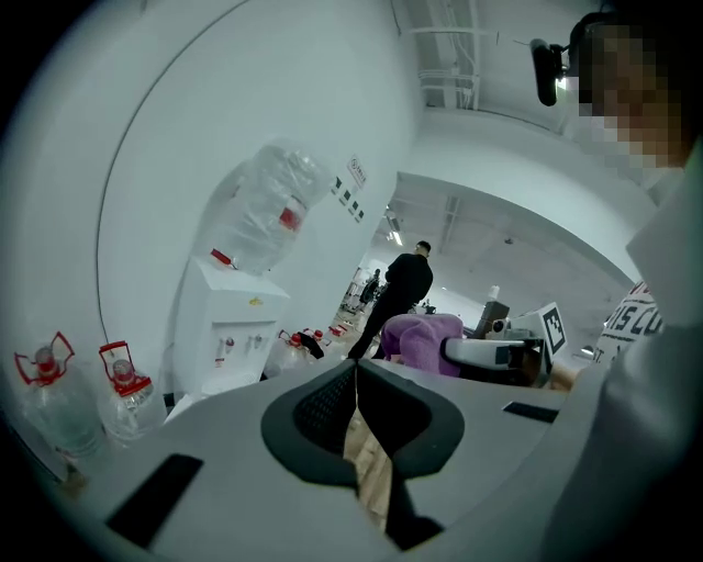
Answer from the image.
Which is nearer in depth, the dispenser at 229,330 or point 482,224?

dispenser at 229,330

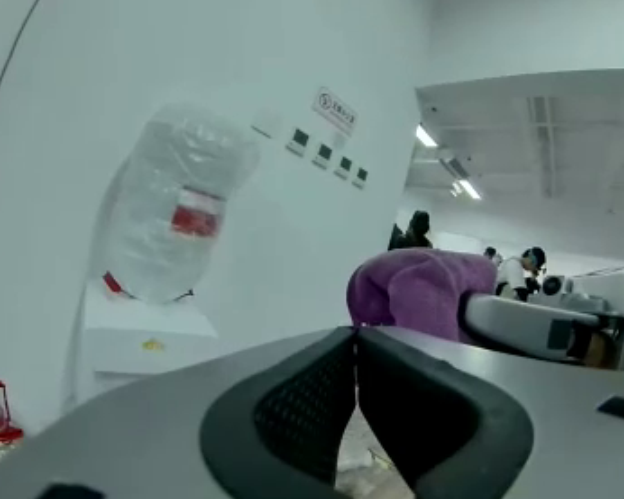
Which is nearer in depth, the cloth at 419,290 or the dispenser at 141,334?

cloth

